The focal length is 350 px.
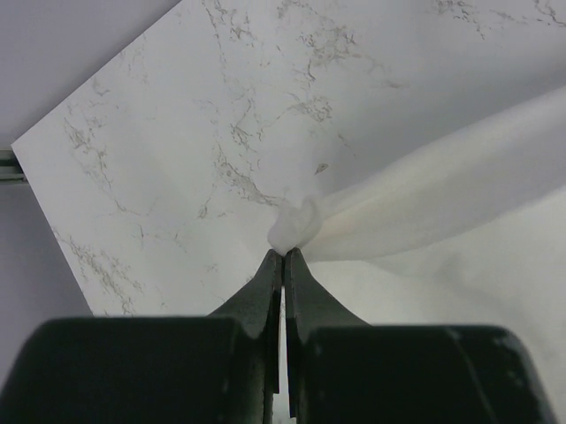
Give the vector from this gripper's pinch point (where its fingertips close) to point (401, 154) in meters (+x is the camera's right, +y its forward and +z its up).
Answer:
(0.081, 0.092, 0.060)

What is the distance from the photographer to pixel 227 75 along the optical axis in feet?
0.895

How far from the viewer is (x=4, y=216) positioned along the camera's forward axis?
1.247 ft

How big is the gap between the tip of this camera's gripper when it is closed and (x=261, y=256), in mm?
143

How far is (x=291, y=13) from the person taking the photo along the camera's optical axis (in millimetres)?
249

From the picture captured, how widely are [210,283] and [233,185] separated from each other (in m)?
0.093

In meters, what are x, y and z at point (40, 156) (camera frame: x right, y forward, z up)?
(-0.254, 0.351, 0.058)

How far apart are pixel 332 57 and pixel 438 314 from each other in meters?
0.200

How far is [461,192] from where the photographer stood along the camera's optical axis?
226 mm

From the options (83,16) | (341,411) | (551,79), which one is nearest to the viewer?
(341,411)

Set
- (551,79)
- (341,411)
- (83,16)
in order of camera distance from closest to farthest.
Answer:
1. (341,411)
2. (551,79)
3. (83,16)

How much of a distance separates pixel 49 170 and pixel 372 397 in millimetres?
411

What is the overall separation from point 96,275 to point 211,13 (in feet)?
0.892

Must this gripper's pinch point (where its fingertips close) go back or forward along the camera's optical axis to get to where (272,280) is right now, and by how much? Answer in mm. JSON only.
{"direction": "back", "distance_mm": 45}

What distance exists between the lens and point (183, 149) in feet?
0.971

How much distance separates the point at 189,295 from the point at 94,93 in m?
0.206

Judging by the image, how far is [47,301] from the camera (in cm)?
38.3

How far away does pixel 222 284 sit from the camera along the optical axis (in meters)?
0.306

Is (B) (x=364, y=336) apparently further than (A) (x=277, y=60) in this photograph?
No

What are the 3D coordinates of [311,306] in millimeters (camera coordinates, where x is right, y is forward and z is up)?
(6, 85, -23)

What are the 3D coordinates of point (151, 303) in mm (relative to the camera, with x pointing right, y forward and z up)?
(-133, 335, -88)

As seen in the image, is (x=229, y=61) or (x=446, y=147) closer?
(x=446, y=147)

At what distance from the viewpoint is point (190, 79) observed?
0.929ft

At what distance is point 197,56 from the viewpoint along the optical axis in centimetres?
27.8

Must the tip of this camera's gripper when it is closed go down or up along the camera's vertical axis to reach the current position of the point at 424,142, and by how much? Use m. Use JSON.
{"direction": "up", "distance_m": 0.067}

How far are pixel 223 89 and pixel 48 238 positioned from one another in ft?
0.985

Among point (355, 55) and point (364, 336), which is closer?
point (364, 336)
